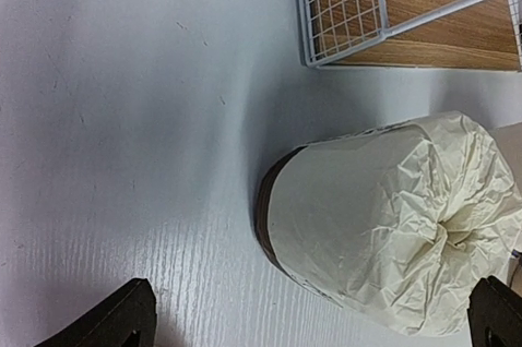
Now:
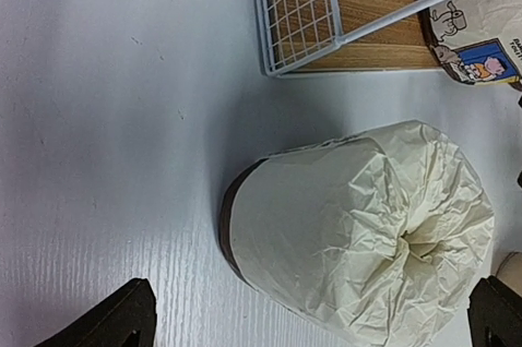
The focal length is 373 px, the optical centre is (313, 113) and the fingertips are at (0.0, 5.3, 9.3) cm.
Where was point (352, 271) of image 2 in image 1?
[398, 251]
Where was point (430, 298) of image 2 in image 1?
[464, 284]
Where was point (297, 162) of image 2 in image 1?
[341, 148]
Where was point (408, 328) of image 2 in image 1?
[443, 313]
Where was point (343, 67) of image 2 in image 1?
[379, 61]
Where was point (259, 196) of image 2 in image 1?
[302, 181]
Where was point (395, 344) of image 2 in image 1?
[429, 328]
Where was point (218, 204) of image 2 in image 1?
[255, 190]
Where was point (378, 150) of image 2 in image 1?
[424, 136]
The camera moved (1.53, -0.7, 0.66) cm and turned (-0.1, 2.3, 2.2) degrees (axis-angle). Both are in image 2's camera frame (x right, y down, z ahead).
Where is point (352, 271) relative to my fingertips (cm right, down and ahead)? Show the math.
In image 1: (398, 251)
Lens distortion: too large to triangulate
Estimated depth ~ 13.4 cm
Right of the camera ~ 1.5 cm
Down from the camera ~ 6.1 cm
Offset = (right, down, depth) - fingertips = (1.5, 6.1, 13.4) - (0.0, 5.3, 9.3) = (1.5, 0.8, 4.1) cm
Would closing now pinch that exact spot? no
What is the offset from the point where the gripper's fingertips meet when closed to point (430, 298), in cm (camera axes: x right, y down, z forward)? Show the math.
In image 1: (464, 284)
Lens distortion: too large to triangulate
Estimated depth ~ 15.9 cm
Right of the camera ~ 5.7 cm
Down from the camera ~ 9.0 cm
Offset = (right, down, depth) - fingertips = (5.7, 9.0, 15.9) - (0.0, 5.3, 9.3) = (5.7, 3.7, 6.6) cm
Would closing now pinch that exact spot? no
